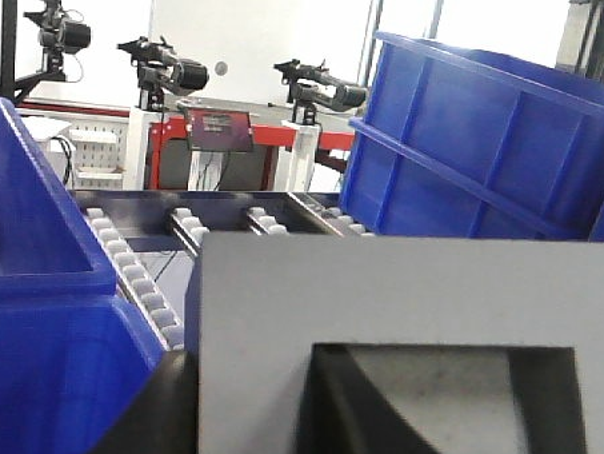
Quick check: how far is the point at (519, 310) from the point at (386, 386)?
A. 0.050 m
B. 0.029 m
B
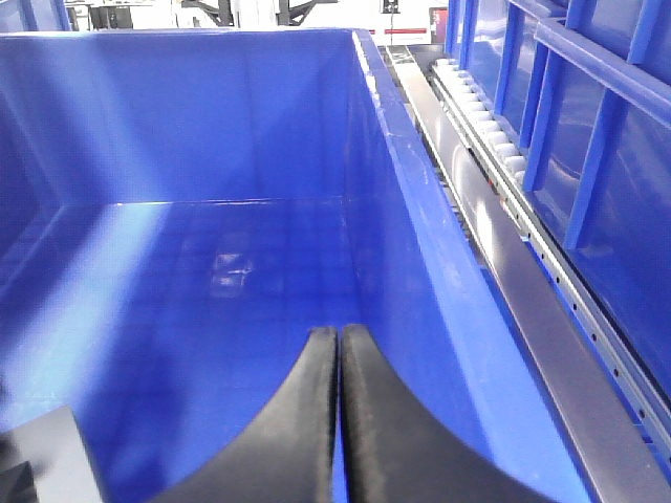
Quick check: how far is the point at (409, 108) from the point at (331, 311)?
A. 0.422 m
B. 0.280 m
A
